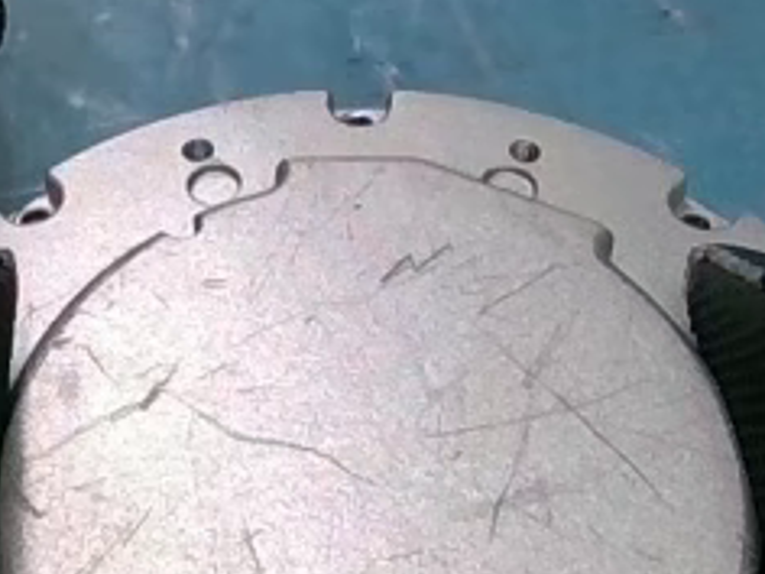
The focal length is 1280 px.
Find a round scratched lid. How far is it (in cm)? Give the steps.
Position in the image: (380, 514)
Endpoints: (6, 553), (736, 462)
Size in the image = √((736 − 6)² + (553 − 462)²) = 736 px
Physical size ≈ 4.8 cm
Depth = focal length × physical size / size in the image = 1280 × 4.8 / 736 = 8.3 cm
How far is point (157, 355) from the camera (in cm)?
9.3
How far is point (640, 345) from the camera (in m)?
0.09
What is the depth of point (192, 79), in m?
0.19
